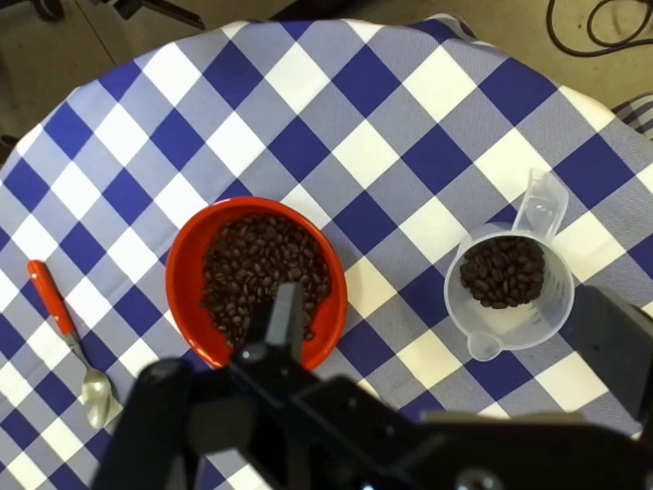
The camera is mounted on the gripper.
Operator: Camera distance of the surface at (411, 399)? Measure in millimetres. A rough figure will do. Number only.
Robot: 475
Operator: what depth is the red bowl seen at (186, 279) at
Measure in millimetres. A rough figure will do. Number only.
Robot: 465
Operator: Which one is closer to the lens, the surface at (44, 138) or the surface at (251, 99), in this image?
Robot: surface at (251, 99)
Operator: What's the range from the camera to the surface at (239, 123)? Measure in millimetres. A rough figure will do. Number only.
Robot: 460
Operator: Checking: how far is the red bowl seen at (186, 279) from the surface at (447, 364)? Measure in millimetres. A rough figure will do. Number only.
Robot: 254
